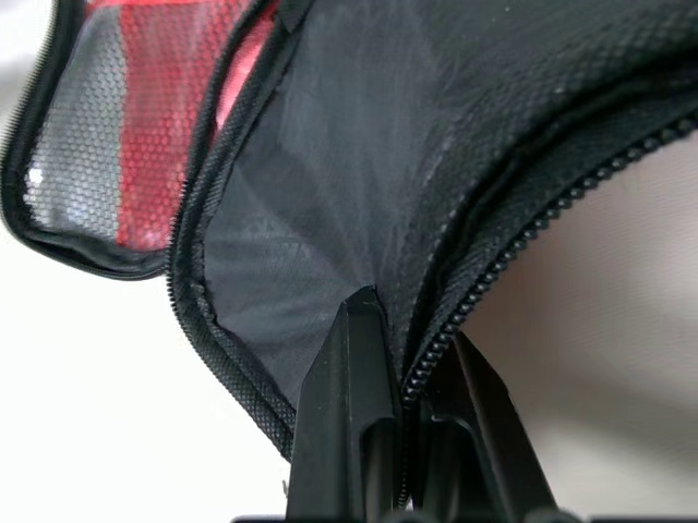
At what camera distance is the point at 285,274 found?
12.1cm

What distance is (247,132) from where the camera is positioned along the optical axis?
13.9 centimetres

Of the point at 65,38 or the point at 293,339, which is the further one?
the point at 65,38

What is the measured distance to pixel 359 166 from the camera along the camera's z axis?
0.369 ft

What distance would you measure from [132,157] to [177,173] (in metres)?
0.029

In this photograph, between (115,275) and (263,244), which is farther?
(115,275)

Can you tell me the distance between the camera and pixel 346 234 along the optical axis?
0.111 metres

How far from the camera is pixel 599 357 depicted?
93 millimetres

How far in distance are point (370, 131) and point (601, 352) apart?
7.5cm

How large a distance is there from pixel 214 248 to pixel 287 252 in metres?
0.029

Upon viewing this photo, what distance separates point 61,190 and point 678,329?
220mm

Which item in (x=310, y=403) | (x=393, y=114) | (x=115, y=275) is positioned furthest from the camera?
(x=115, y=275)

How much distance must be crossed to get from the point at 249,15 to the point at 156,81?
0.049 m

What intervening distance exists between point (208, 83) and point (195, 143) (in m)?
0.021

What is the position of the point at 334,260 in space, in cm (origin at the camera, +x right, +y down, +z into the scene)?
(-0.3, 0.0, 11.2)

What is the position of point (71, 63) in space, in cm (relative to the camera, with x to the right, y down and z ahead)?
(-11.9, -8.6, 18.4)

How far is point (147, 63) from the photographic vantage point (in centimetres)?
16.6

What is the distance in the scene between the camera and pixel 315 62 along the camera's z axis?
0.421 ft

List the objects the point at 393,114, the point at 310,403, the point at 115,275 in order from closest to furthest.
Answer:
the point at 310,403 → the point at 393,114 → the point at 115,275

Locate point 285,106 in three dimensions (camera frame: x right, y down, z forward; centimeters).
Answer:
(-1.9, -4.9, 13.4)

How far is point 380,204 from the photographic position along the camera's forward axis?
0.105 metres

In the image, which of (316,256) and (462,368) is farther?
(316,256)

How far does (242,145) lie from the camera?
0.458 feet
